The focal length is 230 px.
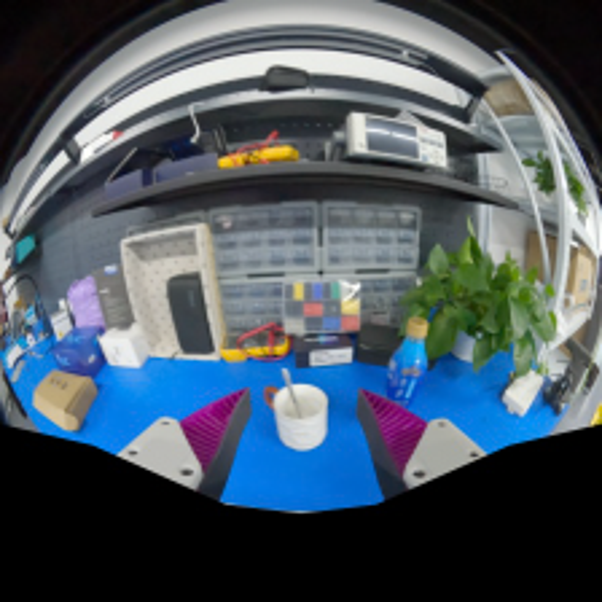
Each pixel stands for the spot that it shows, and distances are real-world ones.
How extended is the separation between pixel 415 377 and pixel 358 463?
0.556ft

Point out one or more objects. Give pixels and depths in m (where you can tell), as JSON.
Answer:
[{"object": "brown block", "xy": [65, 399]}, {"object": "green potted plant", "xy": [485, 296], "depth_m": 0.401}, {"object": "white cap", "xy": [415, 326], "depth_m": 0.287}, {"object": "white cup", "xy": [302, 417]}, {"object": "blue tabletop", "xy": [135, 404], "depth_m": 0.397}, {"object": "coloured cube", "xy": [323, 305], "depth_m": 0.583}]

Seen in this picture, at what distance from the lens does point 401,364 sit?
30.4cm

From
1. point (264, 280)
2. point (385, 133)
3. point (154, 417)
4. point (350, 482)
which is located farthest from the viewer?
point (264, 280)

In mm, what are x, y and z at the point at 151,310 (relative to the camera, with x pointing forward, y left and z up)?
(597, 451, -32)

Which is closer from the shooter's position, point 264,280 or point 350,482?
point 350,482

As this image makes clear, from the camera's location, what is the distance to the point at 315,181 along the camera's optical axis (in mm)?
586

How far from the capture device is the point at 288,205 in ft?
1.76

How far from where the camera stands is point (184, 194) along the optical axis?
55.4 centimetres

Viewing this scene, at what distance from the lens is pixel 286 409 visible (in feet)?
1.19

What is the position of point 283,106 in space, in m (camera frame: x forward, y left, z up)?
(0.409, 0.045, 0.458)

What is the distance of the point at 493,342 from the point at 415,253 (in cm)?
33.7

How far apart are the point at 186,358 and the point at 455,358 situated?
2.425 ft

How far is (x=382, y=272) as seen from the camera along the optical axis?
2.016 ft

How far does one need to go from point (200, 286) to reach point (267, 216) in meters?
0.23

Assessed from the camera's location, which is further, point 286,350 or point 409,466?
point 286,350

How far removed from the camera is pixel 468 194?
44.1 cm

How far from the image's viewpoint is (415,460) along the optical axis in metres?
0.06
